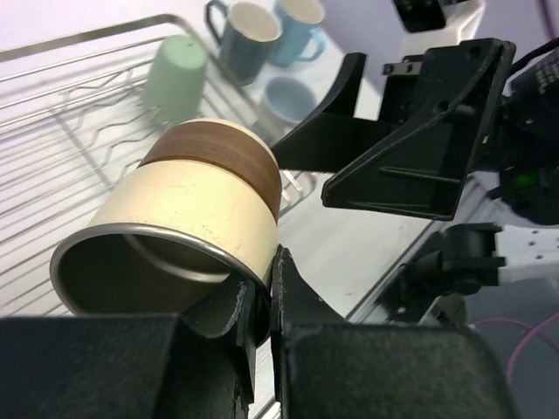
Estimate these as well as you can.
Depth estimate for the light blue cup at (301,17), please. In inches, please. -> 22.7 inches
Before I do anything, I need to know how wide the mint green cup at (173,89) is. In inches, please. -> 2.6 inches
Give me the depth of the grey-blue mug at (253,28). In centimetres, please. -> 53.0 centimetres
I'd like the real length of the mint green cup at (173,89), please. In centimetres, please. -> 11.2 centimetres
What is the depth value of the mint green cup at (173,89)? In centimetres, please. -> 41.2 centimetres
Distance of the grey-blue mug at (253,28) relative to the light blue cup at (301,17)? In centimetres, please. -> 10.1 centimetres
